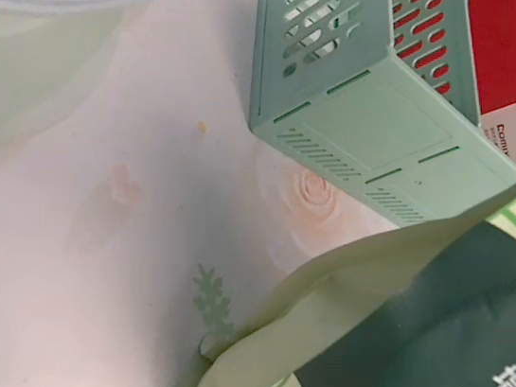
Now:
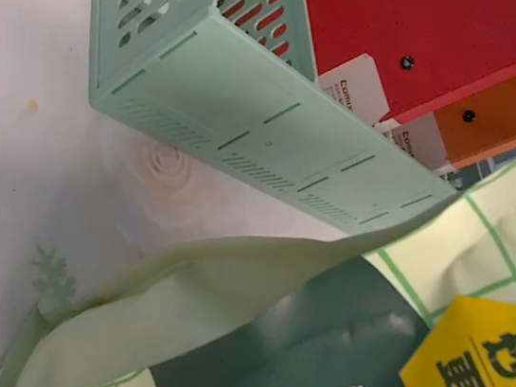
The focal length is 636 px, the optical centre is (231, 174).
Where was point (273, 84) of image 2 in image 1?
[435, 125]
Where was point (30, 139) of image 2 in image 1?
[197, 160]
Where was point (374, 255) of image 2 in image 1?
moved
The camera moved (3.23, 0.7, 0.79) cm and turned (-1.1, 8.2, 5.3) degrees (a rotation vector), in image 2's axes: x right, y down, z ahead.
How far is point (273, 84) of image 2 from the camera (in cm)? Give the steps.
In image 1: (435, 125)
Lens distortion: small, but non-square pixels can throw off triangulation
Depth ≈ 32.9 cm
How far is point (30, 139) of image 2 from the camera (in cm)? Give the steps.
In image 1: (197, 160)
Lens distortion: small
Without the rotation = (197, 160) rotated by (1.1, -8.2, -5.3) degrees = (103, 155)
Shift in x = 103 - 30 = 73 px
Pixels from centre = 103 - 231 = -128 px
Depth = (focal length * move right - pixels from centre * move ahead) / shift = (636 * 3.23 - (-128) * 0.79) / 73 = (2054.28 - (-101.12)) / 73 = 2155.4 / 73 = 29.5 cm
